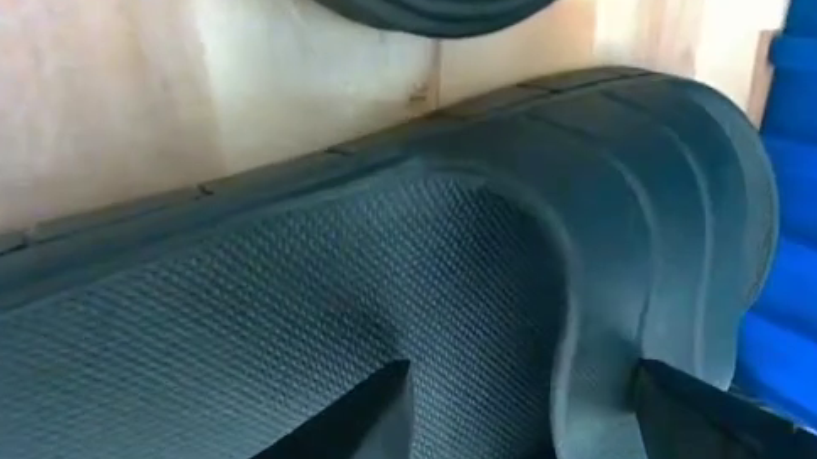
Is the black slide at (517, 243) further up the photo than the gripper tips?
yes
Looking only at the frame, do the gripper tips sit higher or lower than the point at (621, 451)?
higher
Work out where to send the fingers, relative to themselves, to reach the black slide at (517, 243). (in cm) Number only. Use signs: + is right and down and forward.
(-0.4, -2.1, 2.5)
